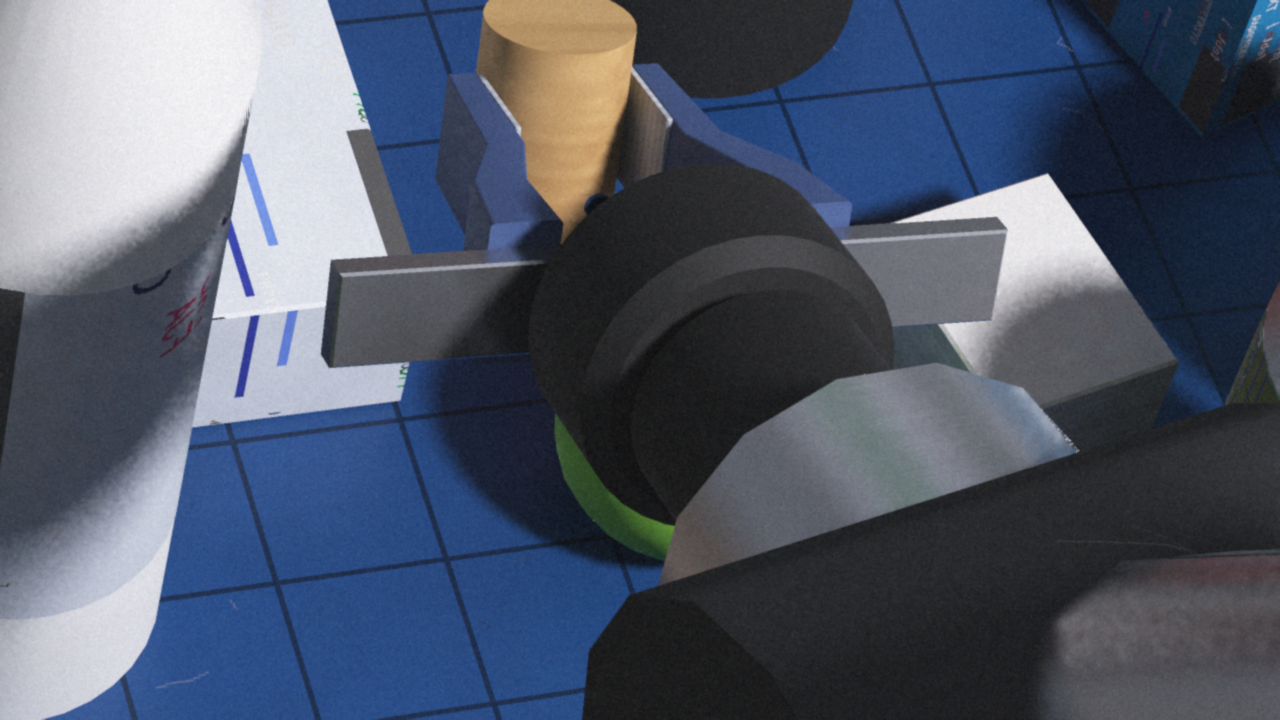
Of the point at (1011,321) and the cylinder located at (562,91), the lower depth value goes to the cylinder located at (562,91).
Of the point at (149,383) and the point at (860,177), the lower depth value goes to the point at (149,383).
Of the point at (75,394) and the point at (708,209), the lower depth value goes to the point at (708,209).
The point at (26,530) lies at roughly 108 cm from the camera.
The distance from the camera to the point at (821,192) comes out to 95 cm.
